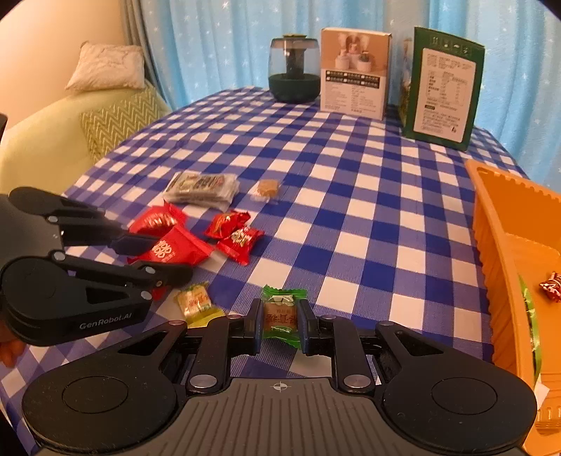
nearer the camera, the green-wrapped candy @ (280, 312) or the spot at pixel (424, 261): green-wrapped candy @ (280, 312)
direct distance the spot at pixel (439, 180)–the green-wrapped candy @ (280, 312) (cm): 29.0
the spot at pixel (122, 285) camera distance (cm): 12.9
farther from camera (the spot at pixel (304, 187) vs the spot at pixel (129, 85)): spot at pixel (129, 85)
